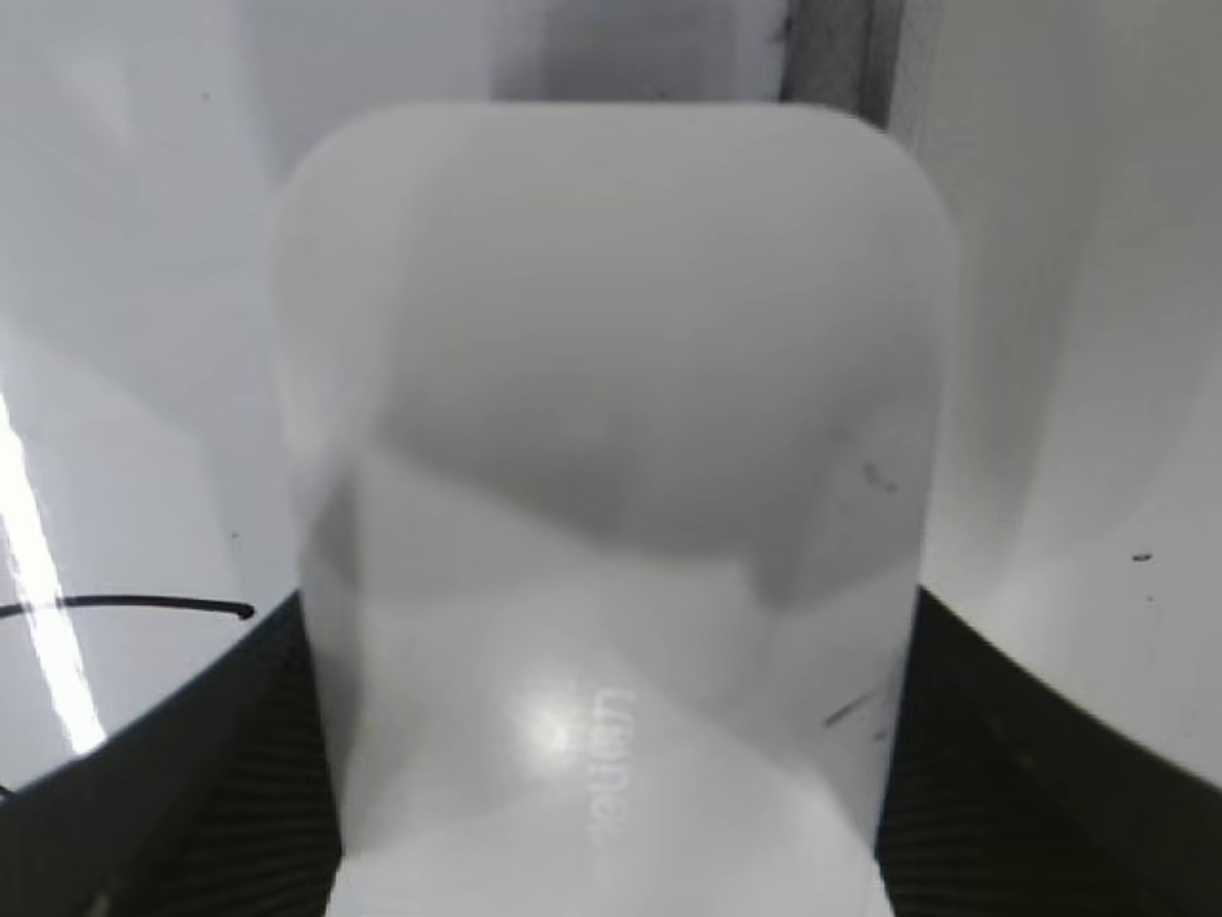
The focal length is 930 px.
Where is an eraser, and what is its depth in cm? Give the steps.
Position in the image: (613, 442)
Endpoints: (298, 510), (925, 510)
Apparent size = 925 − 298 = 627 px
Physical size ≈ 6.0 cm
Depth = focal length × physical size ÷ apparent size = 930 × 6.0 ÷ 627 = 8.9 cm
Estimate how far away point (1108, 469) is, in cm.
15.7
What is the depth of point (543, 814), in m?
0.100
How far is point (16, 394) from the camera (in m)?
0.135
